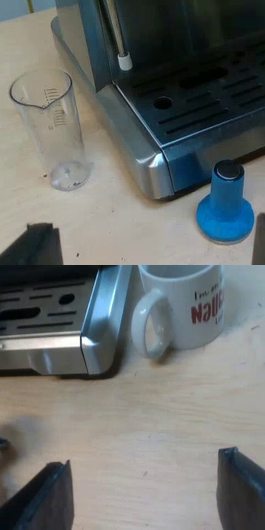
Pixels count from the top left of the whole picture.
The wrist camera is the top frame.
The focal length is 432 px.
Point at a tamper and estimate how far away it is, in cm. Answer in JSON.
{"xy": [225, 201], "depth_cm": 34.7}
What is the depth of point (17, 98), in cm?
36.8
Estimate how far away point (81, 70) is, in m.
0.493
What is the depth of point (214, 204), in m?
0.358
